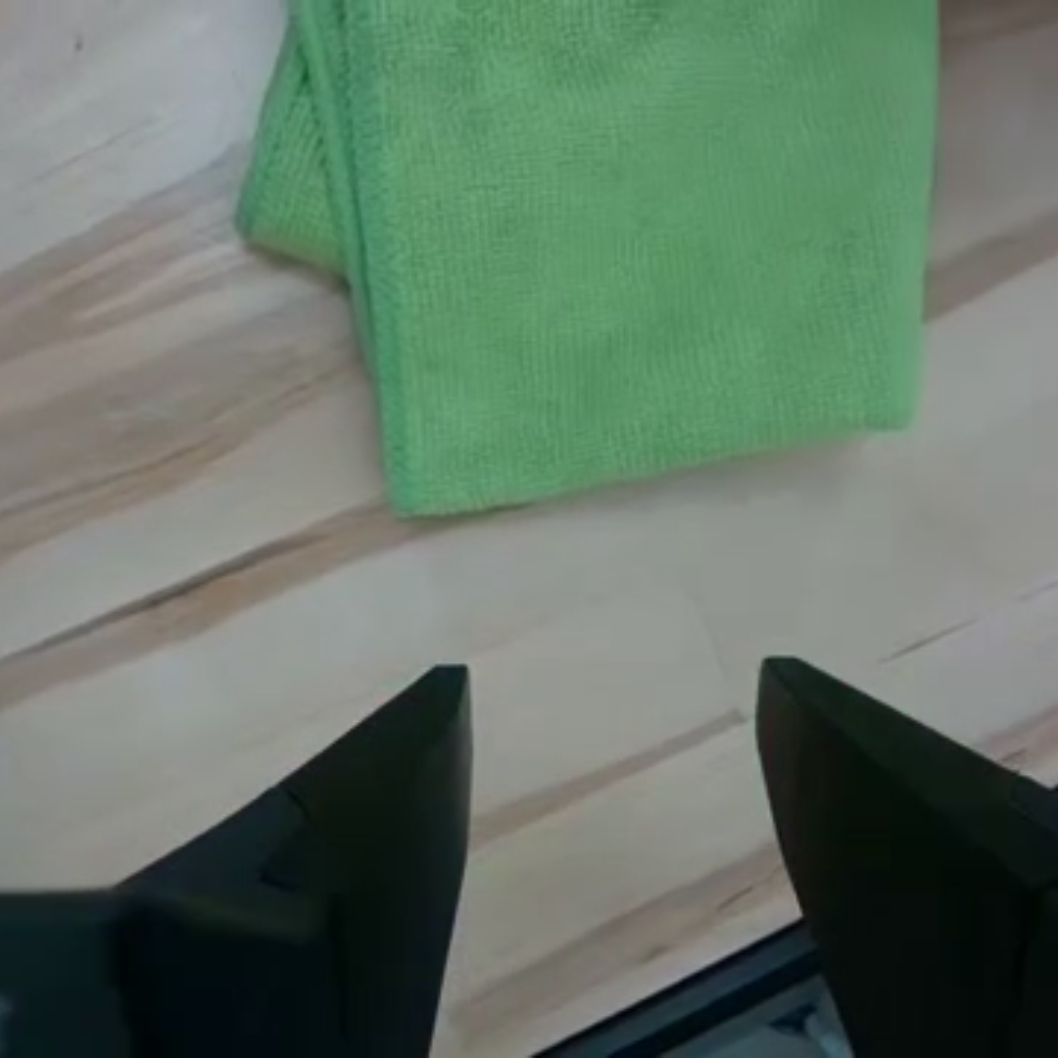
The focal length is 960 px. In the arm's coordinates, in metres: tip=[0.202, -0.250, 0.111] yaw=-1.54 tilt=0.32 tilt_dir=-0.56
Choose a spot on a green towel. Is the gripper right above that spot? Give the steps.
Green towel: pixel (603, 186)
Where the gripper would land: (476, 578)
Error right in the image ≈ 0.024 m
Error up in the image ≈ 0.084 m
Image right, in the arm's axes = (cos(yaw), sin(yaw)) = (cos(-1.54), sin(-1.54)) = (0.031, -1.000)
Image up, in the arm's axes = (-sin(yaw), cos(yaw)) = (1.000, 0.031)
Move = error right · image right + error up · image up = 0.024 · (0.031, -1.000) + 0.084 · (1.000, 0.031) = (0.085, -0.021) m
Goal = tip + move = (0.202, -0.250) + (0.085, -0.021) = (0.287, -0.271) m
Length of the move = √(0.085² + (-0.021)²) = 0.088 m
Lined up (within 0.02 m)? 0.088 ≥ 0.02, so no
